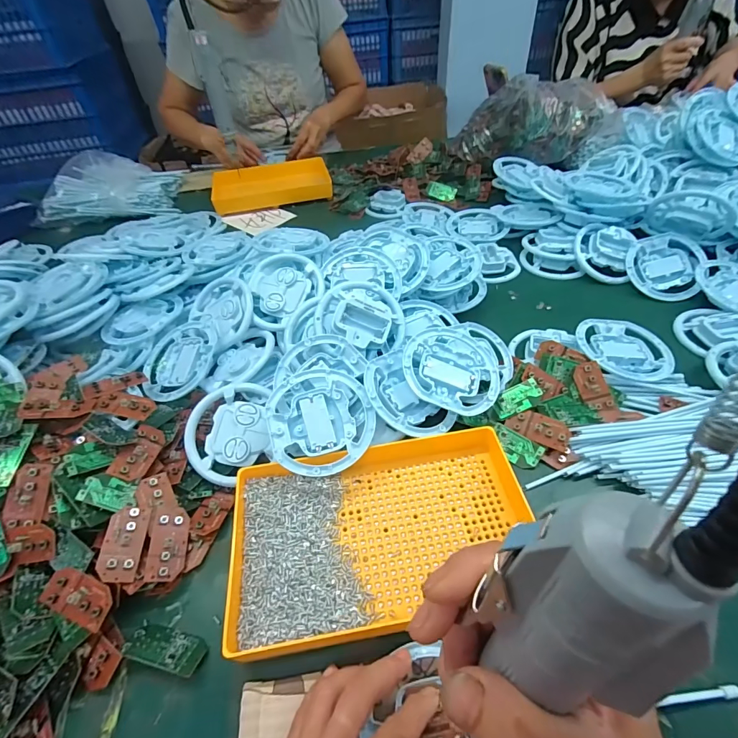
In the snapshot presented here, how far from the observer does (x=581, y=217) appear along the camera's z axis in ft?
2.062

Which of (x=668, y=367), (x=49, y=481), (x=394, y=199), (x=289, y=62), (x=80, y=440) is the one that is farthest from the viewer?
(x=289, y=62)

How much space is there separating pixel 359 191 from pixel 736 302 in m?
0.652

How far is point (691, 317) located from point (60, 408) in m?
0.744

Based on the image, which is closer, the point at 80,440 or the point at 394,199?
the point at 80,440

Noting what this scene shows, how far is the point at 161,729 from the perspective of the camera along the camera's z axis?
0.277 m

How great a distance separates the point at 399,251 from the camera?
52.0 cm

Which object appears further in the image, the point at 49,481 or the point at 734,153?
the point at 734,153

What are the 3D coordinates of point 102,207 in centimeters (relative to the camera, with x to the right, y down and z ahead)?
(-55.9, -33.9, 83.9)

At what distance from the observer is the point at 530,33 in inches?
79.37

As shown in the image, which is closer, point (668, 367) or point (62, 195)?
point (668, 367)

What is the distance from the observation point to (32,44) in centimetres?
180.5

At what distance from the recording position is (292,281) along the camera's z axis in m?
0.503

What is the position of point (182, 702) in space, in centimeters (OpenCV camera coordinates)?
(-13.4, 23.9, 28.8)

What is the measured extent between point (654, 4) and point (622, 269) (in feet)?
3.015

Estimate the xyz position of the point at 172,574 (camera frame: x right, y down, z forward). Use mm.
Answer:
(-164, 172, 334)

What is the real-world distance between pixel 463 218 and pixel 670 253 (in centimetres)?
31.8

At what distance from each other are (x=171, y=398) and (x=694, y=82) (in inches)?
55.30

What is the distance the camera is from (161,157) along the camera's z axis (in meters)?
2.404

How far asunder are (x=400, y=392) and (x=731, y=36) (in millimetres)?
1409

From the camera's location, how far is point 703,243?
0.584m

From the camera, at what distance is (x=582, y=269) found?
60.7 centimetres

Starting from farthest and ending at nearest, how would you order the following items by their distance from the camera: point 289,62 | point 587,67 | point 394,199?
point 587,67 > point 289,62 > point 394,199
